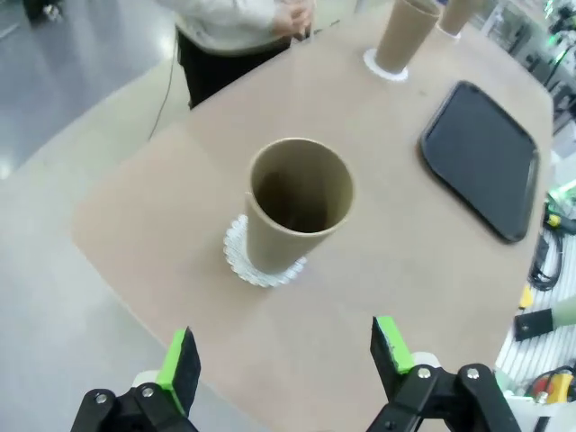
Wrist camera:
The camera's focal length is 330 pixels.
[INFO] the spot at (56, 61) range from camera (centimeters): 150.4
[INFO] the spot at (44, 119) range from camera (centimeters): 134.6
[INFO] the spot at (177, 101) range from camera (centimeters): 154.3
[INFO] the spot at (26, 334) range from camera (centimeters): 97.3
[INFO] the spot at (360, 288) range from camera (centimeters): 39.2
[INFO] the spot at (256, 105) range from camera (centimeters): 47.4
